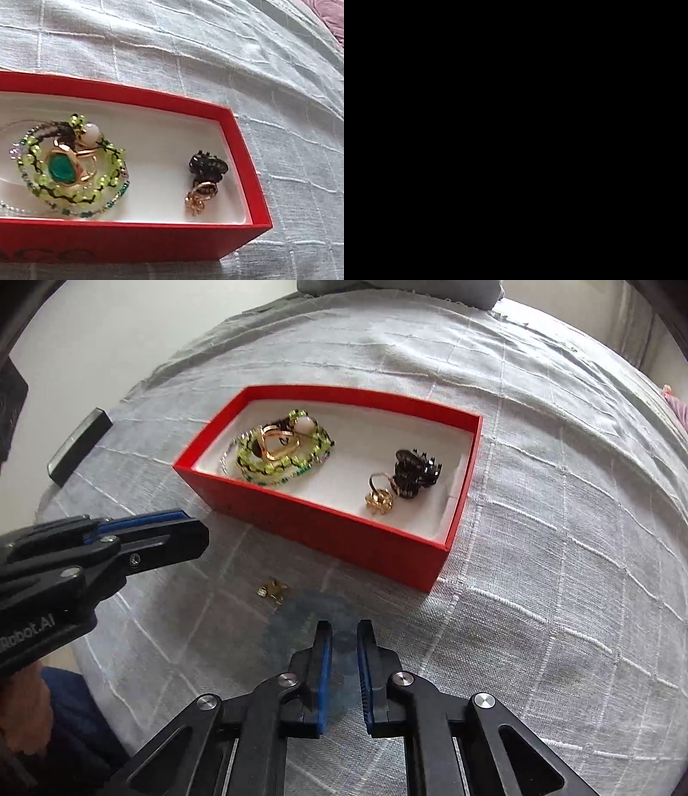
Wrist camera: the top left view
> What's the depth to the red box at (96, 240)? In centimetres, please.
15.0 cm
> Would you say point (145, 102) sits under 50 cm away from the camera? Answer yes or no.
Yes
> How far is the red box at (96, 240) to point (99, 67)? In centimetres, please.
18.5 cm
